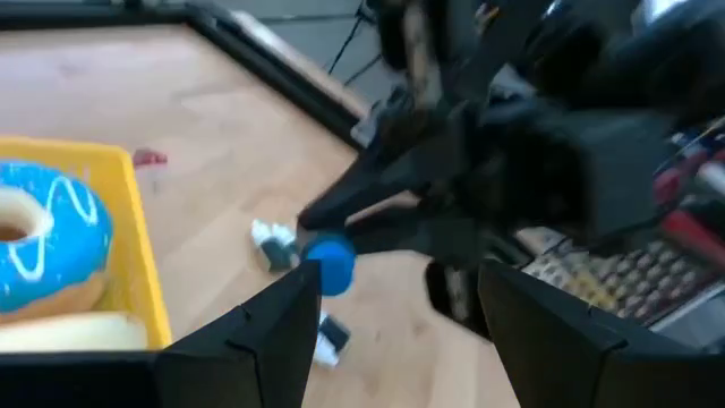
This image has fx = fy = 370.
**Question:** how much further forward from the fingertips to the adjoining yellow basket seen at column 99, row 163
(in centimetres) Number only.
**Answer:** 12

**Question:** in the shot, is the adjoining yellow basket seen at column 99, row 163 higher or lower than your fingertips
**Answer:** higher

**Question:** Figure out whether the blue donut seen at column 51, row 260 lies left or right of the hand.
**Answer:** left

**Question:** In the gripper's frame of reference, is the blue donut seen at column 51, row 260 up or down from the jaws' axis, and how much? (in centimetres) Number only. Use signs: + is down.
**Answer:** 2

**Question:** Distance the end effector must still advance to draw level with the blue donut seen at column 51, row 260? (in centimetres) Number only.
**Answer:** 5

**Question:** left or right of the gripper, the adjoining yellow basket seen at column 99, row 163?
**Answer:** left

